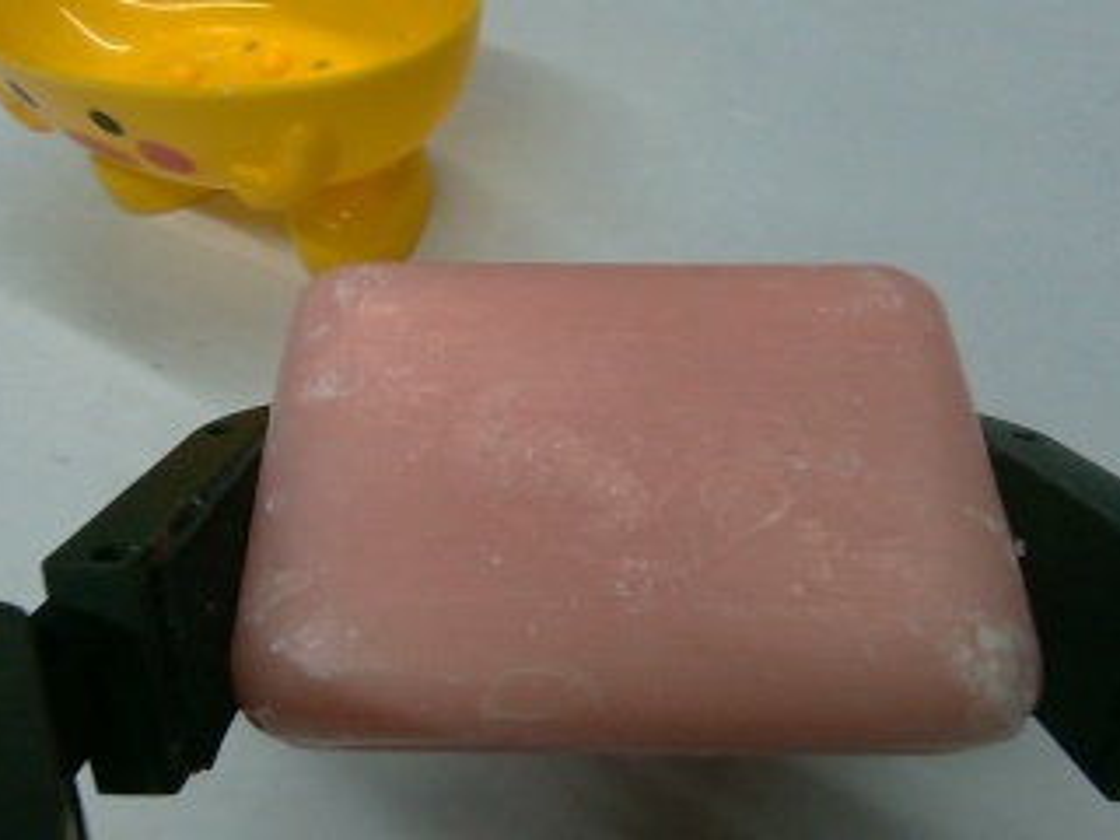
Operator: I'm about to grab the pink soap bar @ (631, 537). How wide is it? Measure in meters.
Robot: Roughly 0.047 meters.
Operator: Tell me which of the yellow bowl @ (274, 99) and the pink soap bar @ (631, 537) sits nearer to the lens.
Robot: The pink soap bar.
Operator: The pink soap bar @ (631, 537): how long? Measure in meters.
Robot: Roughly 0.068 meters.
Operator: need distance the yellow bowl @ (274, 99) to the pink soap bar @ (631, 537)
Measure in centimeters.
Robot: Roughly 9.7 centimeters.
